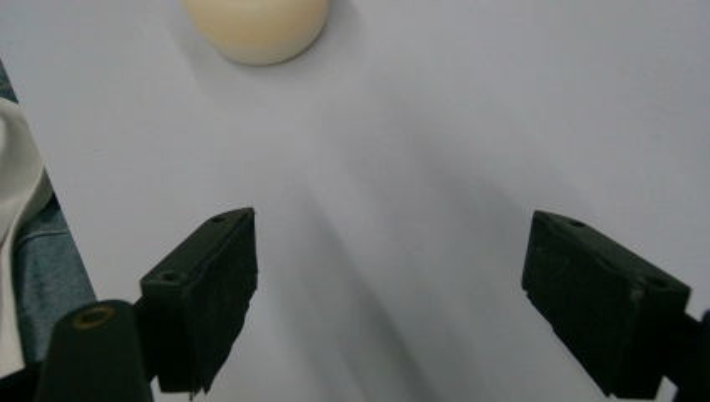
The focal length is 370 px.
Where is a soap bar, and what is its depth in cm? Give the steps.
Location: (260, 30)
Edges: (200, 32), (318, 32)
Size in the image = 318 - 200 = 118 px
Real size ≈ 5.2 cm
Distance = focal length · real size / size in the image = 370 · 5.2 / 118 = 16.3 cm
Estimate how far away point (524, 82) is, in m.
0.17
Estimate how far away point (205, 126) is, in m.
0.17
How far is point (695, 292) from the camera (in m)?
0.14
